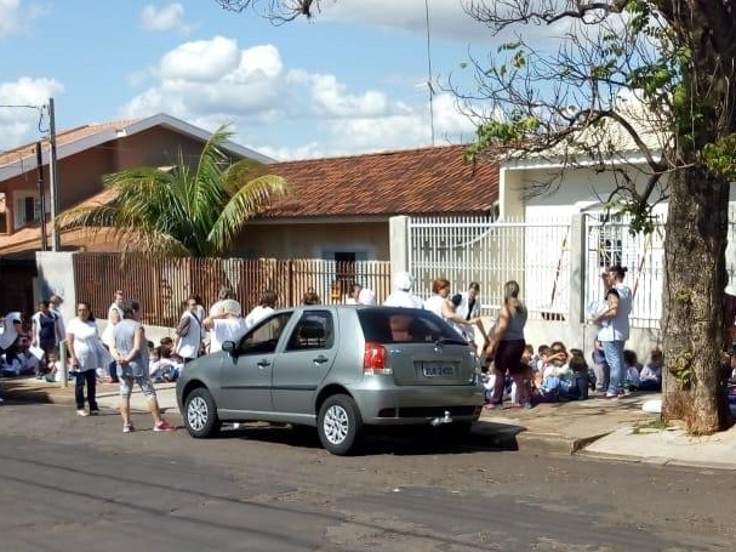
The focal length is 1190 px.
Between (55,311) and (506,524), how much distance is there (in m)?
15.3

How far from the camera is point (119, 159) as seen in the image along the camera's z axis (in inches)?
1350

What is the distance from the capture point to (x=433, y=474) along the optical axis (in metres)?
10.2

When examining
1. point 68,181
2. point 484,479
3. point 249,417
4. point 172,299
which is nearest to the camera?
point 484,479

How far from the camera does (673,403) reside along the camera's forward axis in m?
11.6

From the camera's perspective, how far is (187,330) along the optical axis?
17.2m

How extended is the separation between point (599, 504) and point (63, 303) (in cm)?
2014

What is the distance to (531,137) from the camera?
11.5m

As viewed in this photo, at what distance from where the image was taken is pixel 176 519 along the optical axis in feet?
27.7

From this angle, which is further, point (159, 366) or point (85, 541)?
point (159, 366)

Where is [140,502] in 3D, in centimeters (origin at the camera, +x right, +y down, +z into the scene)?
(-176, 175, 916)

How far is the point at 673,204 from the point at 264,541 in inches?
220

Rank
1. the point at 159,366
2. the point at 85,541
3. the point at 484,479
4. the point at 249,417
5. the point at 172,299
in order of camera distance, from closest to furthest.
the point at 85,541
the point at 484,479
the point at 249,417
the point at 159,366
the point at 172,299

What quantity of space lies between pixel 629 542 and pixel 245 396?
5.89 m

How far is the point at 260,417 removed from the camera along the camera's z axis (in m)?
12.4

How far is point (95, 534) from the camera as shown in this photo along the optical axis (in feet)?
26.4

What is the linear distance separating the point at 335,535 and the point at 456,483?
2.20 m

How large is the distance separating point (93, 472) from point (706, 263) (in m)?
5.99

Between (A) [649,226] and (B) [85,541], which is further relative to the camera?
(A) [649,226]

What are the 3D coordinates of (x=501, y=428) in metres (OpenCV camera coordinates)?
(1.39, 1.59, 12.36)

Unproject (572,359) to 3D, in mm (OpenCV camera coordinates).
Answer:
(2464, 1006, 14244)

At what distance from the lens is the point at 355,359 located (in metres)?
11.2

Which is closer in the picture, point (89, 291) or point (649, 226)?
point (649, 226)
